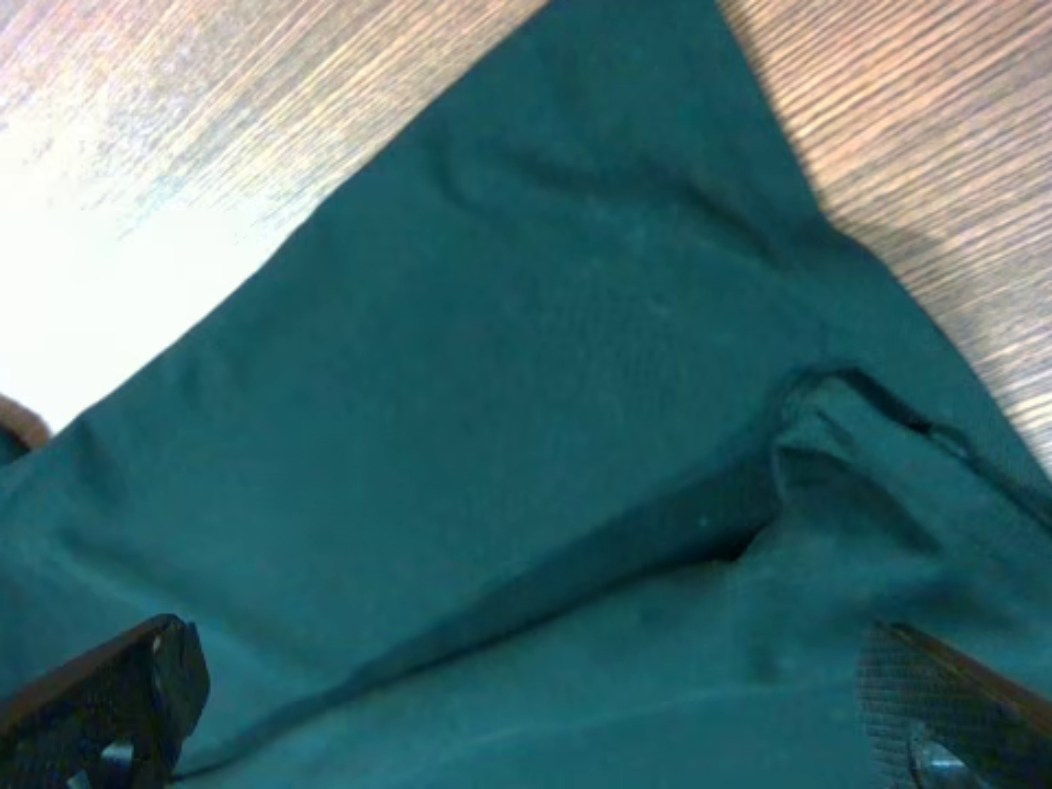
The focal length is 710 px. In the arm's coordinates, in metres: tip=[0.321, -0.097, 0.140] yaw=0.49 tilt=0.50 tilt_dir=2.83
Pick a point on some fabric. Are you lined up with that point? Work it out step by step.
Fabric: pixel (540, 472)
Spot straight below the gripper: (695, 467)
Gap right in the image ~ -0.055 m
Gap up in the image ~ -0.006 m
Image right, in the arm's axes = (cos(yaw), sin(yaw)) = (cos(0.49), sin(0.49)) = (0.882, 0.471)
Image up, in the arm's axes = (-sin(yaw), cos(yaw)) = (-0.471, 0.882)
Move = gap right * image right + gap up * image up = -0.055 * (0.882, 0.471) + (-0.006) * (-0.471, 0.882) = (-0.046, -0.031) m
Goal = tip + move = (0.321, -0.097) + (-0.046, -0.031) = (0.275, -0.128) m
Distance to move = sqrt((-0.046)**2 + (-0.031)**2) = 0.055 m
Lined up (within 0.02 m)? 0.055 >= 0.02, so no
